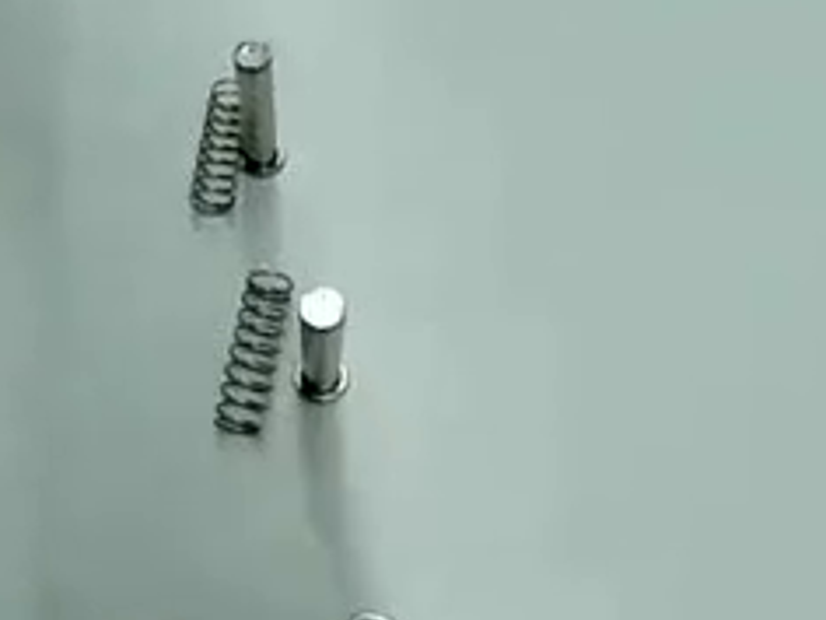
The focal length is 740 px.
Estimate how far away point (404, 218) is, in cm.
25.9
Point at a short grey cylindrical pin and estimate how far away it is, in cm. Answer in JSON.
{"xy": [253, 61], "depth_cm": 20.8}
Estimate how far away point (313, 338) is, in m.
0.188
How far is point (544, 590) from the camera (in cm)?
21.8
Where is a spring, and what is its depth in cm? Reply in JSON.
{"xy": [260, 320], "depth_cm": 23.9}
